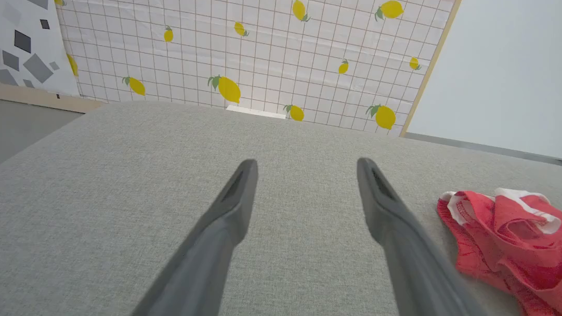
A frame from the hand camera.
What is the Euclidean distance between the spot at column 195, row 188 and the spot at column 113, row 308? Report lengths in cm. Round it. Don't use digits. Twelve centimetres
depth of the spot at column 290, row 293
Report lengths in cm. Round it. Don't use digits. Nineteen centimetres
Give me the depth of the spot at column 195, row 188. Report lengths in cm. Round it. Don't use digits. Twenty-seven centimetres
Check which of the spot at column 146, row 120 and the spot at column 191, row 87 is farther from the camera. The spot at column 191, row 87
